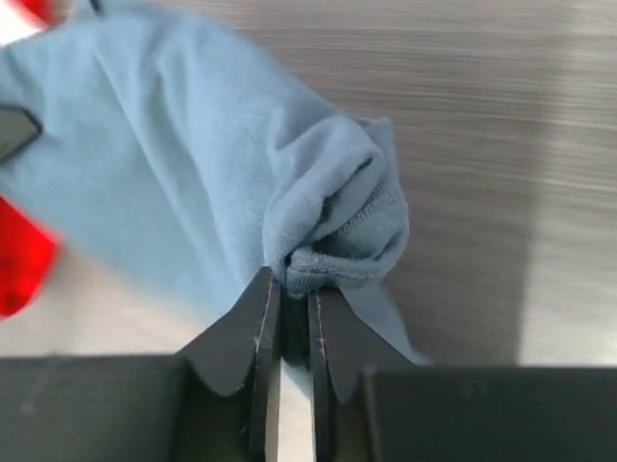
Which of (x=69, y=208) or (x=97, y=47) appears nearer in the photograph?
(x=97, y=47)

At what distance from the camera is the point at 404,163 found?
0.923ft

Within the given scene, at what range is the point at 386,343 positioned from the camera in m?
0.091

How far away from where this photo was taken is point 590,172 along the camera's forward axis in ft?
0.758

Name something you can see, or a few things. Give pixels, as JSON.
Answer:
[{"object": "cloth", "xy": [194, 178]}]

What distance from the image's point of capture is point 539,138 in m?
0.241

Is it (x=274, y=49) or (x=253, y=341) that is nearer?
(x=253, y=341)

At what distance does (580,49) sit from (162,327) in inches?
13.00

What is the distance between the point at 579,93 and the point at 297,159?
15.5cm

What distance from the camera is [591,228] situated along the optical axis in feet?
0.766

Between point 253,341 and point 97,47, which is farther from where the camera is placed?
point 97,47

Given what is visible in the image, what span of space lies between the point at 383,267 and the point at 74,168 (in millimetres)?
158

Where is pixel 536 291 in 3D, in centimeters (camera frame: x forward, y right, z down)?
(25.0, 10.6, 2.8)

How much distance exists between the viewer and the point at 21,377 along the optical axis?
0.034m

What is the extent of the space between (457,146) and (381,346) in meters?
0.194

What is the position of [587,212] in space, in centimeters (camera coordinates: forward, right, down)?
(23.4, 12.2, -0.8)

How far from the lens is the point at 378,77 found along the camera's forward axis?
0.931ft

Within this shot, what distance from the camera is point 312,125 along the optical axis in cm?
15.0
